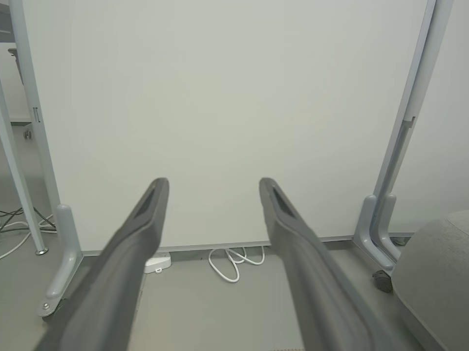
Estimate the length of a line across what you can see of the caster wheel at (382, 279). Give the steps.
Real size: about 7.4 cm
Opposite edges: (378, 270), (388, 292)
Size in the image = sqrt((388 - 378)^2 + (292 - 270)^2) = 24 px
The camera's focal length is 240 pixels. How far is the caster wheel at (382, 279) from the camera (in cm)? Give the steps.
Distance from the camera = focal length * real size / size in the image = 240 * 7.4 / 24 = 74.0 cm
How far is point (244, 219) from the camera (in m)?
0.758
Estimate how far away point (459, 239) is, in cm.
45.4
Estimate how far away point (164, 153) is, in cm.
64.3
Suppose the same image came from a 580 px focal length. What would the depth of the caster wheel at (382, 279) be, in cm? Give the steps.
Distance from the camera = focal length * real size / size in the image = 580 * 7.4 / 24 = 178.8 cm
